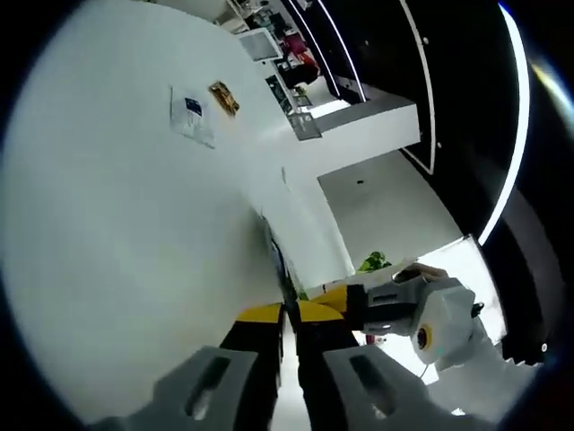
How far is the spot at x=195, y=206 from where the picture was taken? (Unit: feet)
About 0.4ft.
whether the spot at x=228, y=109 is farther from the viewer than the spot at x=405, y=138
No.
Give the depth of the spot at x=331, y=189 relative to the camera. (Unit: feet)
About 11.8ft.
What's the as-the-crow-flies distance from the spot at x=331, y=189 to the spot at x=306, y=175? (Unit: feet)
About 9.8ft.
